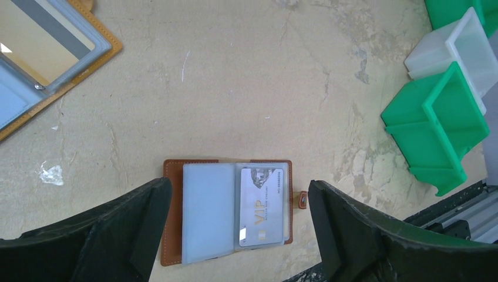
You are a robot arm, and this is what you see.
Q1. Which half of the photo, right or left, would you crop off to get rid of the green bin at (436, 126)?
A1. Right

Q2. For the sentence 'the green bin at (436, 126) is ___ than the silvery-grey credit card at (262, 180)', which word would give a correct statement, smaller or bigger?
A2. Bigger

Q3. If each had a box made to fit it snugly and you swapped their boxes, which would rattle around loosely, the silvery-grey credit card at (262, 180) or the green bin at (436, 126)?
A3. The silvery-grey credit card

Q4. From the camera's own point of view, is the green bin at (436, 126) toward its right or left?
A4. Right

